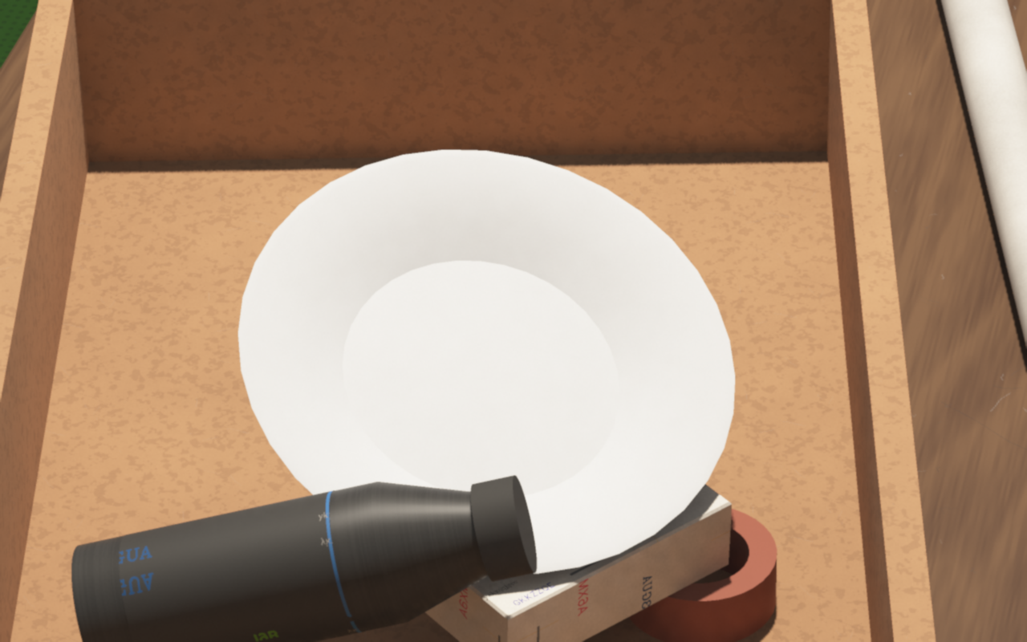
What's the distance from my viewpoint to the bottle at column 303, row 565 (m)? 1.27 meters
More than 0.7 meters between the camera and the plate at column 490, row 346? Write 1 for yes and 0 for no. 1
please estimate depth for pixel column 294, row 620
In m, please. 1.28 meters
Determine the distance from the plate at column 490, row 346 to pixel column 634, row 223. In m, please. 0.07 meters
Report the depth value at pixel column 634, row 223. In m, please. 1.40 meters
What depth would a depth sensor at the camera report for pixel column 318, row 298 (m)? 1.37 meters
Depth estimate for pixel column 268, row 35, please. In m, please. 1.57 meters
